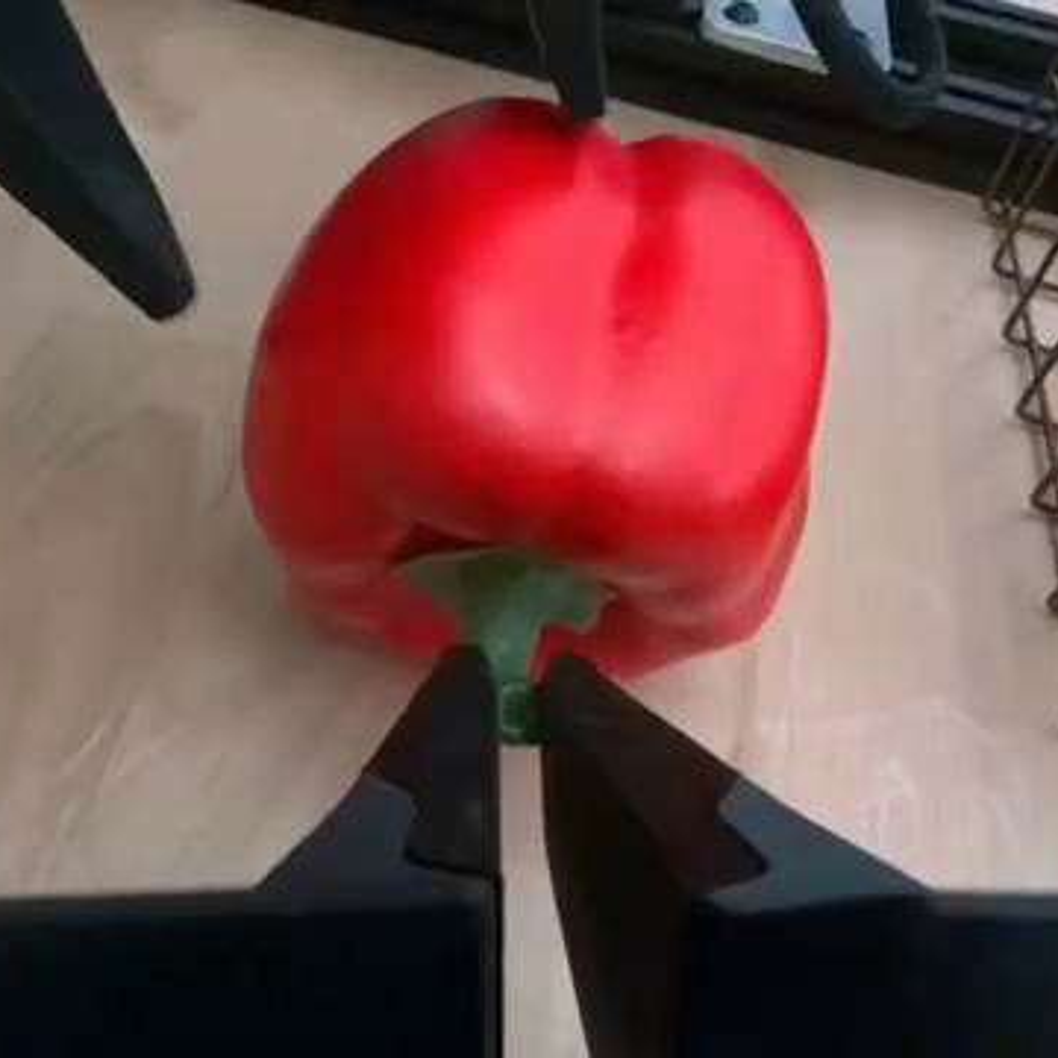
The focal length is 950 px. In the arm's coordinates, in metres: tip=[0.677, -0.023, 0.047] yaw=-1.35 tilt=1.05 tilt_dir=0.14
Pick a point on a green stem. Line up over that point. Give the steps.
Green stem: at (512, 592)
Going straight down, the gripper lands at: (474, 827)
Offset right in the image ~ -0.003 m
Offset up in the image ~ 0.011 m
Image right, in the arm's axes = (cos(yaw), sin(yaw)) = (cos(-1.35), sin(-1.35)) = (0.219, -0.976)
Image up, in the arm's axes = (-sin(yaw), cos(yaw)) = (0.976, 0.219)
Move = offset right * image right + offset up * image up = -0.003 * (0.219, -0.976) + 0.011 * (0.976, 0.219) = (0.010, 0.005) m
New position = tip + move = (0.677, -0.023) + (0.010, 0.005) = (0.687, -0.018) m
Length of the move = sqrt(0.010**2 + 0.005**2) = 0.011 m
Already lined up (within 0.02 m)? 0.011 < 0.02, so yes
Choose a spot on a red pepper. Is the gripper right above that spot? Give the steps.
Red pepper: at (539, 377)
Going straight down, the gripper lands at: (474, 827)
Offset right in the image ~ -0.004 m
Offset up in the image ~ 0.021 m
Image right, in the arm's axes = (cos(yaw), sin(yaw)) = (cos(-1.35), sin(-1.35)) = (0.219, -0.976)
Image up, in the arm's axes = (-sin(yaw), cos(yaw)) = (0.976, 0.219)
Move = offset right * image right + offset up * image up = -0.004 * (0.219, -0.976) + 0.021 * (0.976, 0.219) = (0.020, 0.009) m
New position = tip + move = (0.677, -0.023) + (0.020, 0.009) = (0.697, -0.014) m
Length of the move = sqrt(0.020**2 + 0.009**2) = 0.022 m
Lined up (within 0.02 m)? 0.022 >= 0.02, so no
